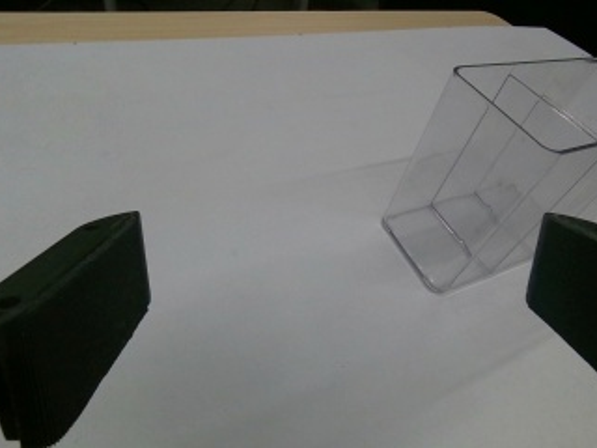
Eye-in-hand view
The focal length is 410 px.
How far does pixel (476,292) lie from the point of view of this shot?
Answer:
About 22.7 cm from the camera.
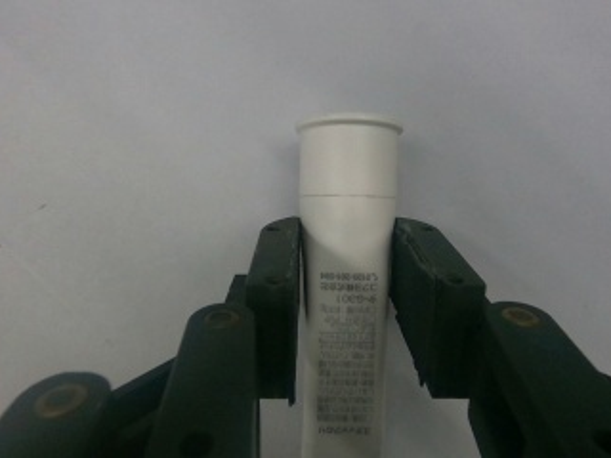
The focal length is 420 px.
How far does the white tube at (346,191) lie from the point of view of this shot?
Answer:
About 8.0 cm from the camera.
